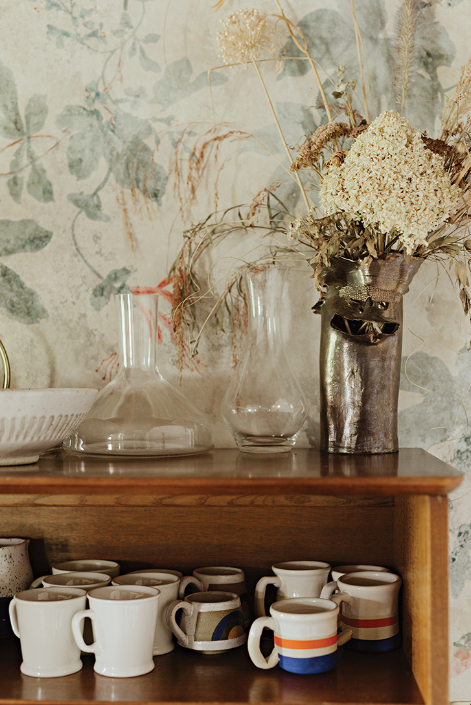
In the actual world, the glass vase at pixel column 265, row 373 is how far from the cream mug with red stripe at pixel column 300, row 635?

35.6 cm.

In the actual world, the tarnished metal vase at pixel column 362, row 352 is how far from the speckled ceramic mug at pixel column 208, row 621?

41.1 cm.

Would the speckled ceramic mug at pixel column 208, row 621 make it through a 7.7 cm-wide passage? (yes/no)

No.

